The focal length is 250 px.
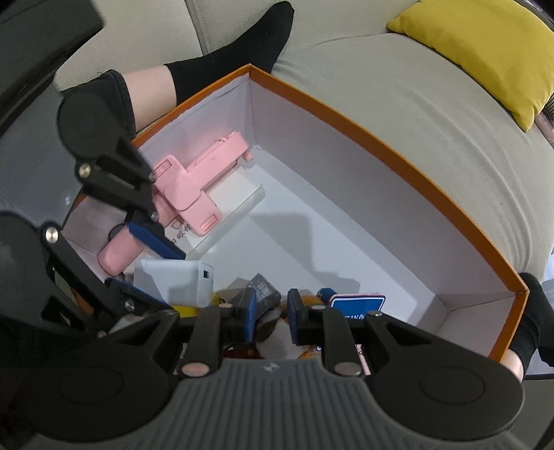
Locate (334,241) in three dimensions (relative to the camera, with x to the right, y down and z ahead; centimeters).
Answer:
(6.6, 0.5, 24.7)

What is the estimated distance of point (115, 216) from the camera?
0.671 ft

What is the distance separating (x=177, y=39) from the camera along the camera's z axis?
330mm

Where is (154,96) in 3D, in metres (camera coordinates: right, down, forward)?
(-0.164, -0.202, 0.311)

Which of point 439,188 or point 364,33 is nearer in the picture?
point 439,188

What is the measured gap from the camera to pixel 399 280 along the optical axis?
22.5 cm

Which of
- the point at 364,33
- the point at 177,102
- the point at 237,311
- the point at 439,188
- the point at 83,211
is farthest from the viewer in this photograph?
the point at 364,33

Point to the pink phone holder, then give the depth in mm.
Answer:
(197, 180), 223 mm

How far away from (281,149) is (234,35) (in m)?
0.300

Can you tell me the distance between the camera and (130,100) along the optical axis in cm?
28.8

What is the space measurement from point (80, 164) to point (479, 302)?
308mm

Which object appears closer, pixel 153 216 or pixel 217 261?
pixel 153 216

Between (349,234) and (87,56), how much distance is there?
18.74 inches

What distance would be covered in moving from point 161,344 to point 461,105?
50.2cm

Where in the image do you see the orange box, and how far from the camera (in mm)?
(398,162), 157 mm

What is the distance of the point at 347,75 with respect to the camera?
1.136 ft

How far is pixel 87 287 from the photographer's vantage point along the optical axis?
113 mm

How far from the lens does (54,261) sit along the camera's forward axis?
10.1 cm

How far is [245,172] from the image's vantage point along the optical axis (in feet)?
0.853

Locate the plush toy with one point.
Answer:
(277,342)
